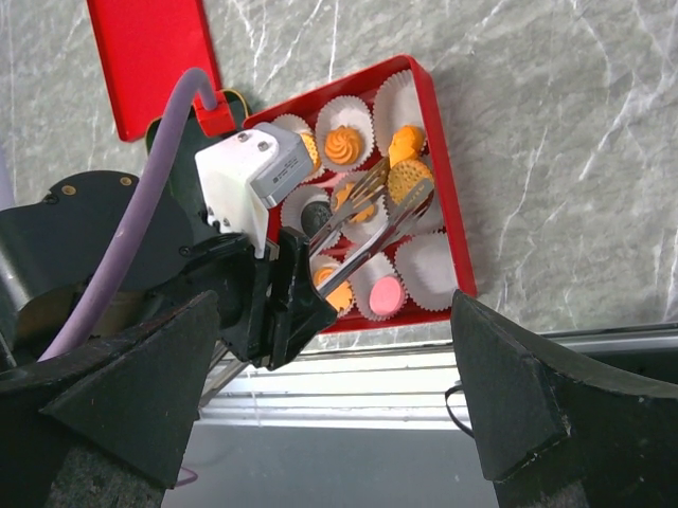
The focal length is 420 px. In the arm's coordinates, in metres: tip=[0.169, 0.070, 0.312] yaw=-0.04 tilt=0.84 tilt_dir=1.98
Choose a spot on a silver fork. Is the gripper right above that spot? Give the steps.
Silver fork: at (371, 185)
Spot straight below the gripper: (477, 232)
Gap right in the image: about -0.098 m
Gap up in the image: about 0.046 m
Image right, in the arm's axes = (cos(yaw), sin(yaw)) = (cos(-0.04), sin(-0.04)) = (0.999, -0.040)
Image up, in the arm's axes = (-sin(yaw), cos(yaw)) = (0.040, 0.999)
Move = gap right * image right + gap up * image up = -0.098 * (0.999, -0.040) + 0.046 * (0.040, 0.999) = (-0.096, 0.050) m
New position = tip + move = (0.169, 0.070) + (-0.096, 0.050) = (0.073, 0.120) m
Length of the move = sqrt((-0.096)^2 + 0.050^2) = 0.108 m
Lined up (within 0.02 m)? 0.108 >= 0.02, so no
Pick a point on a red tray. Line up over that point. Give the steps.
Red tray: at (363, 84)
Spot straight below the gripper: (477, 232)
Gap right in the image: about -0.112 m
Gap up in the image: about 0.149 m
Image right, in the arm's axes = (cos(yaw), sin(yaw)) = (cos(-0.04), sin(-0.04)) = (0.999, -0.040)
Image up, in the arm's axes = (-sin(yaw), cos(yaw)) = (0.040, 0.999)
Move = gap right * image right + gap up * image up = -0.112 * (0.999, -0.040) + 0.149 * (0.040, 0.999) = (-0.106, 0.153) m
New position = tip + move = (0.169, 0.070) + (-0.106, 0.153) = (0.063, 0.223) m
Length of the move = sqrt((-0.106)^2 + 0.153^2) = 0.186 m
Lined up before the move (within 0.02 m)? 0.186 >= 0.02, so no
